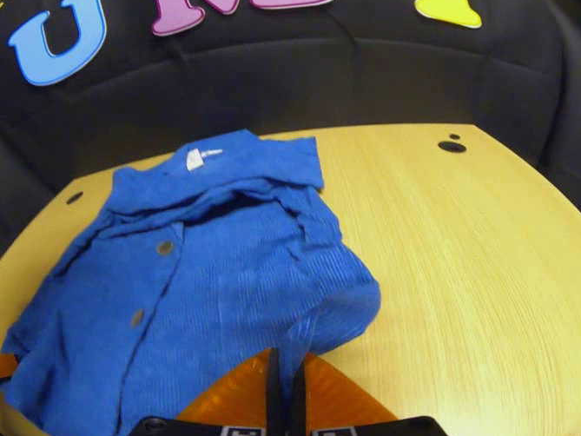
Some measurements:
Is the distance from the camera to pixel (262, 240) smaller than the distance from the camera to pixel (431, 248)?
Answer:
No
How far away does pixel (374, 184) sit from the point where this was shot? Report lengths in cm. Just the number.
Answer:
38.0
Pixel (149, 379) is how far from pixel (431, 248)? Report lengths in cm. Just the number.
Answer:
30.4
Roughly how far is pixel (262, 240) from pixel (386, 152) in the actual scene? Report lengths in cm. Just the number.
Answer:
29.9
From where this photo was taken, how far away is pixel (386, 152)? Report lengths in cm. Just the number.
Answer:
46.1
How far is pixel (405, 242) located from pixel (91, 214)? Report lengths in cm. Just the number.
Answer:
53.9
